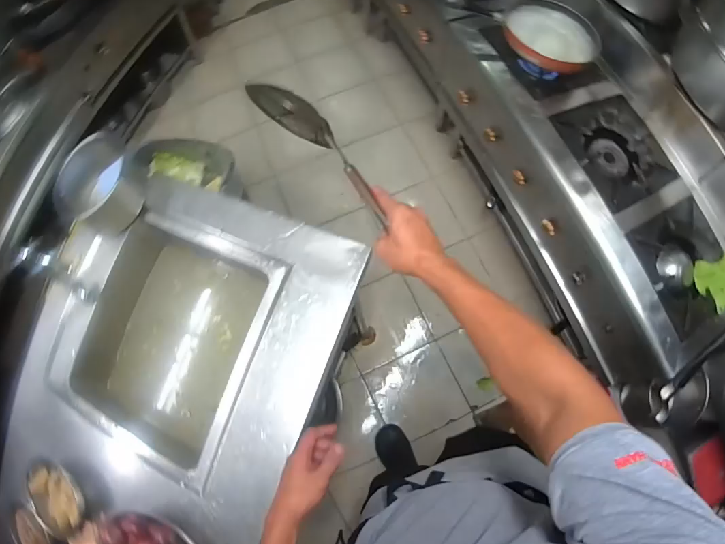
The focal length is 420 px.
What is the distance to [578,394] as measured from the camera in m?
0.331

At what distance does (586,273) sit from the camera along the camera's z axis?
0.950 m

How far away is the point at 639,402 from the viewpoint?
3.034ft

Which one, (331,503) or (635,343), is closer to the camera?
(635,343)

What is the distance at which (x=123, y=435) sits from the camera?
686 millimetres

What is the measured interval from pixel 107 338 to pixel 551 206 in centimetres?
110.9

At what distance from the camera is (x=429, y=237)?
0.528 m

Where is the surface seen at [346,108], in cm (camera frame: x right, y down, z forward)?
(-8.4, -74.9, 183.7)

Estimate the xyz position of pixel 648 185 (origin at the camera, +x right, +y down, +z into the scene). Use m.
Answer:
(0.723, -0.210, 0.869)

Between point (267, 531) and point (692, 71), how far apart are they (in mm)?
1295

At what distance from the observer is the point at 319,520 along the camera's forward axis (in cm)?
130.9

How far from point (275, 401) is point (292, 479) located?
166 millimetres

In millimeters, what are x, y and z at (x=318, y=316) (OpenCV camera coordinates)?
(-75, 76, 714)

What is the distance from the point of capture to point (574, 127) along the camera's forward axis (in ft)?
3.126

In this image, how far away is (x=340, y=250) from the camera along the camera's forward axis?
74.1cm

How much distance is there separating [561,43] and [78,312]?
136.2 centimetres

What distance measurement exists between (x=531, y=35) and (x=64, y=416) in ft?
4.828

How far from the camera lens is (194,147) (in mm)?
1231

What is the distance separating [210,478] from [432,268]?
1.748 ft
